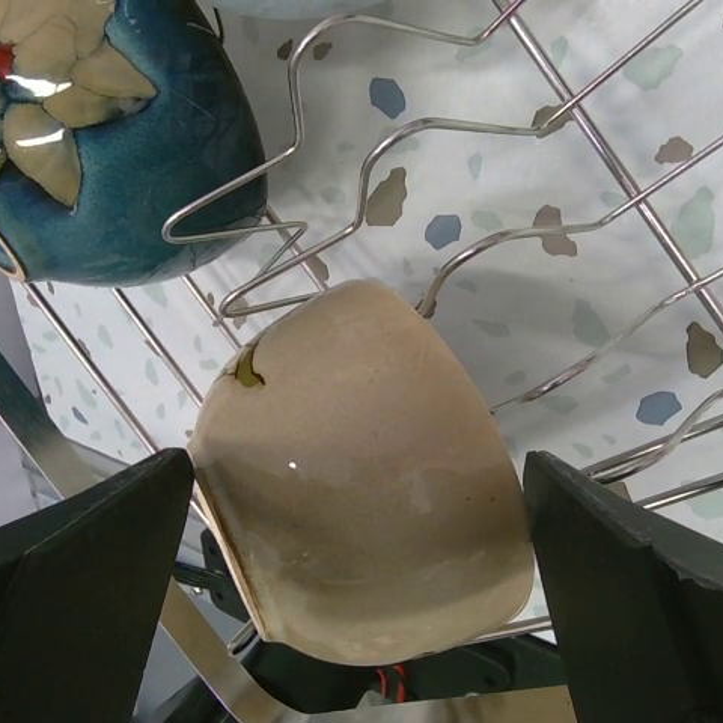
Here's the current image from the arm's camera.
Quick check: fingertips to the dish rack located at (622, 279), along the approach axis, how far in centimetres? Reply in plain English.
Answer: 7.0 centimeters in the pointing direction.
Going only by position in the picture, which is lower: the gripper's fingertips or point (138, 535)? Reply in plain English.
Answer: Point (138, 535) is lower in the picture.
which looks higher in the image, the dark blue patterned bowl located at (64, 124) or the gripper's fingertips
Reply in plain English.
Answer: In the image, the dark blue patterned bowl located at (64, 124) appears higher than the gripper's fingertips.
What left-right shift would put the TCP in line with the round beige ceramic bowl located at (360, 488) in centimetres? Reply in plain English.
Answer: For the round beige ceramic bowl located at (360, 488): 0.2 centimeters to the right.
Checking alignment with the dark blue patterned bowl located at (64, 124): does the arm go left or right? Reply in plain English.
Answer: Should be left.
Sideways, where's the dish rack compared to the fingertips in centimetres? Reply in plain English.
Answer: Maybe 8.6 centimeters to the right.
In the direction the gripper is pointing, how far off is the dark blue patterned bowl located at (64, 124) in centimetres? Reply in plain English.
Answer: 5.4 centimeters.
